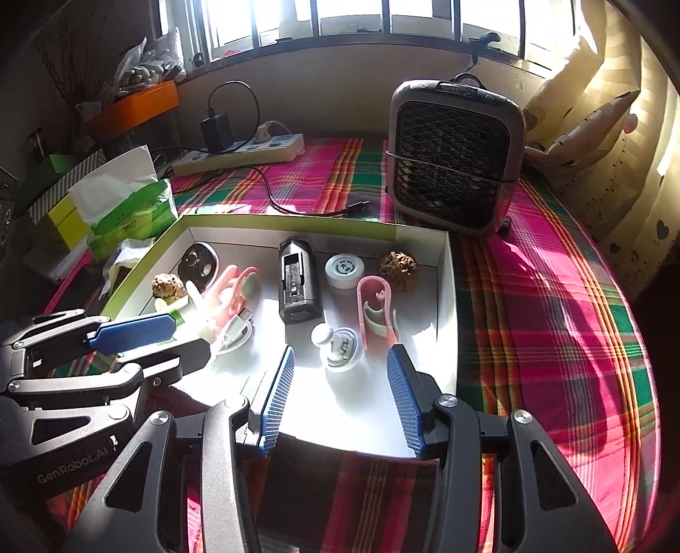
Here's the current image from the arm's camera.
The span of the white cap @ (343, 269) from edge to edge is 2.6 cm.
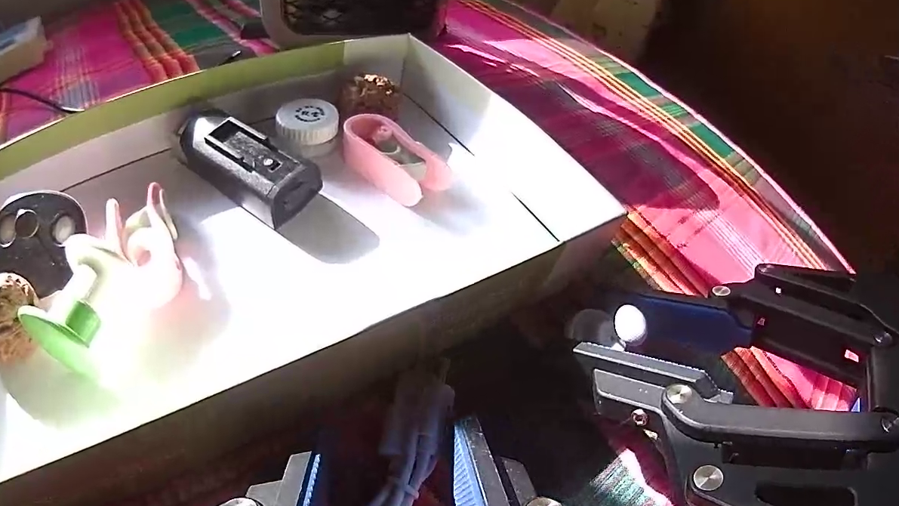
The span of the pink clip @ (379, 149) from edge to edge is 2.5 cm.
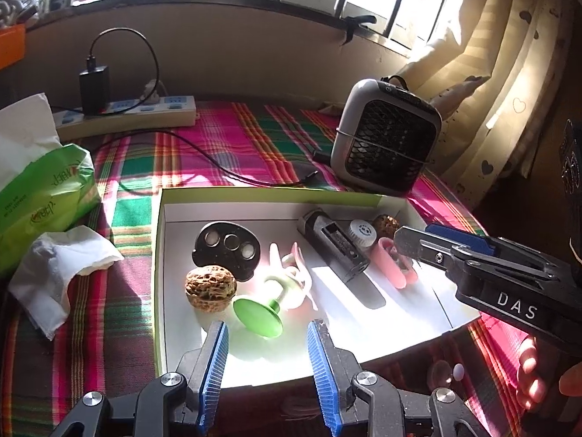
The span of the walnut @ (210, 287) from edge to edge is 3.0 cm.
